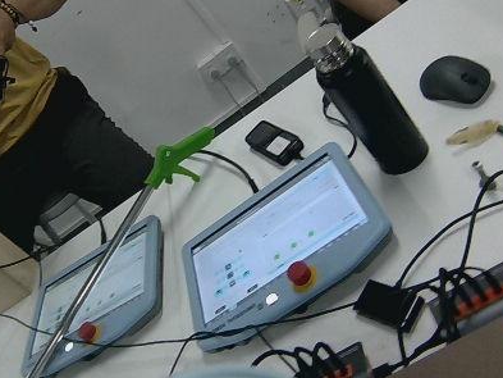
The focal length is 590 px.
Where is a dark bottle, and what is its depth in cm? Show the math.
Location: (350, 78)
Opposite edges: (337, 108), (383, 78)
Span in the image = √((383 − 337)² + (108 − 78)²) = 55 px
Physical span ≈ 6.7 cm
Distance = focal length × physical span / span in the image = 590 × 6.7 / 55 = 71.9 cm
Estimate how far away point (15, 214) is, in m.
1.578
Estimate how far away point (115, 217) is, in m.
1.208
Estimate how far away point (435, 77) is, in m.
0.837
